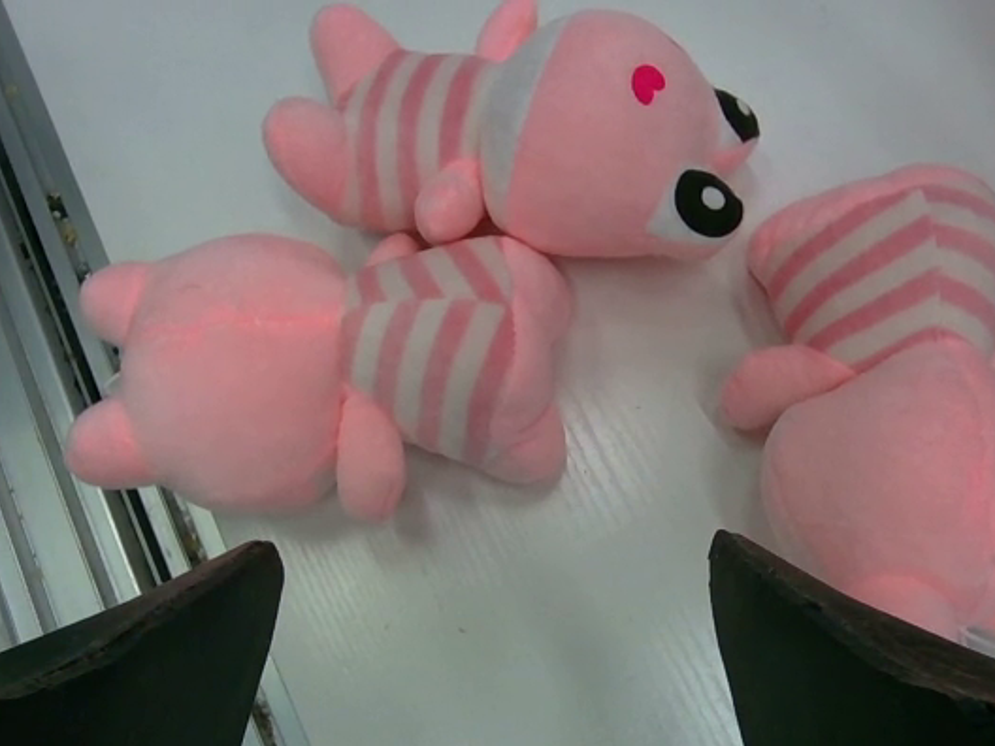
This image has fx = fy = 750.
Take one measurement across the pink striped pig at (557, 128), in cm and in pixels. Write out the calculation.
Physical size ≈ 19.5 cm
Endpoints: (284, 101), (751, 148)
Apparent size = √((751 - 284)² + (148 - 101)²) = 469 px
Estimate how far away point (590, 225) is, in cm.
28.2
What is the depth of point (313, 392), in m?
0.273
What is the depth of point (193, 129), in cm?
38.4
